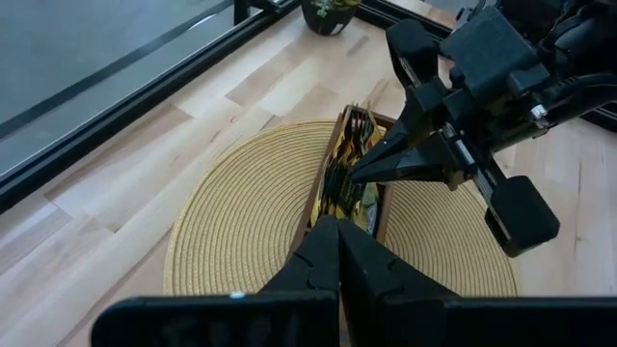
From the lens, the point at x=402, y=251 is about 33 cm away.
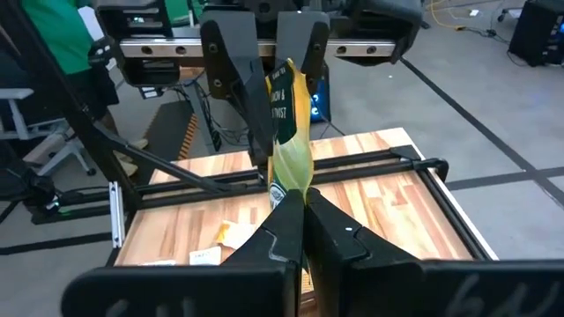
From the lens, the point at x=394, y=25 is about 18 cm away.
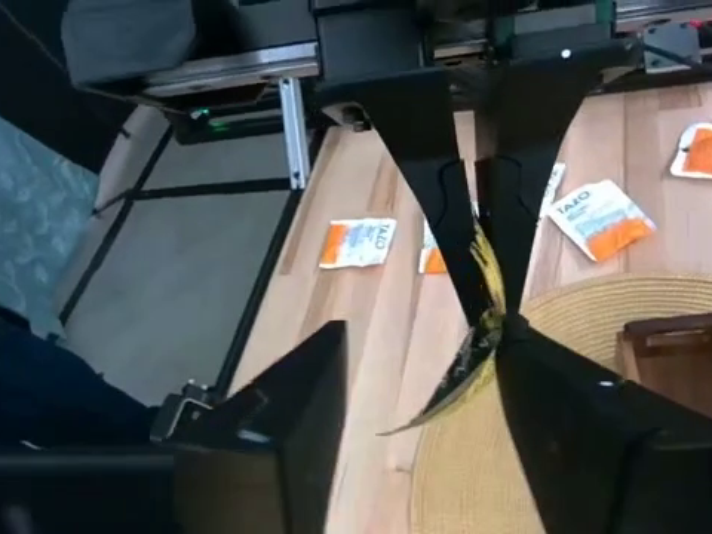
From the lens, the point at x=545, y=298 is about 42 cm away.
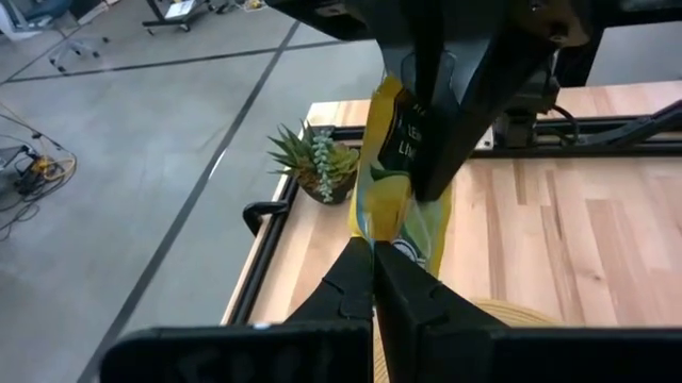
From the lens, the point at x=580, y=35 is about 11 cm away.
